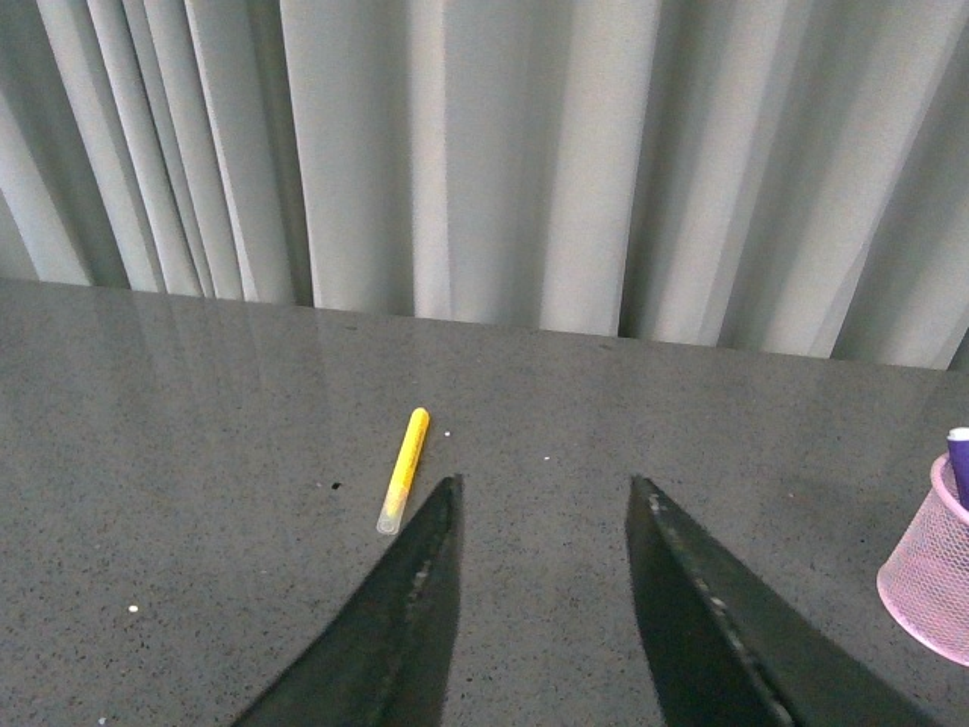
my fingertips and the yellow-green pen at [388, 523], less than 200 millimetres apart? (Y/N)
N
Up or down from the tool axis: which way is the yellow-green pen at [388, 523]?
down
